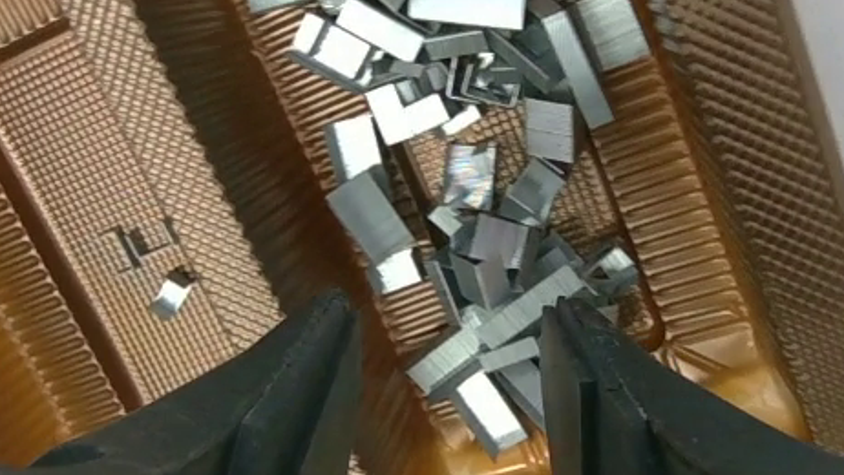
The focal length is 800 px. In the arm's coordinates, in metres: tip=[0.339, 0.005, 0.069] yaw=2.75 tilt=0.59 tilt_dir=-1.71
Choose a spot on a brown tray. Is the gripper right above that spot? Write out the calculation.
Brown tray: pixel (10, 116)
Going straight down, the gripper lands at: (481, 223)
Error right in the picture ≈ -0.134 m
Error up in the picture ≈ 0.020 m
Picture right, in the arm's axes = (cos(yaw), sin(yaw)) = (cos(2.75), sin(2.75)) = (-0.924, 0.382)
Picture up, in the arm's axes = (-sin(yaw), cos(yaw)) = (-0.382, -0.924)
Move = error right · picture right + error up · picture up = -0.134 · (-0.924, 0.382) + 0.020 · (-0.382, -0.924) = (0.116, -0.070) m
New position = tip + move = (0.339, 0.005) + (0.116, -0.070) = (0.455, -0.065) m
Length of the move = √(0.116² + (-0.070)²) = 0.135 m
Lined up (within 0.02 m)? 0.135 ≥ 0.02, so no
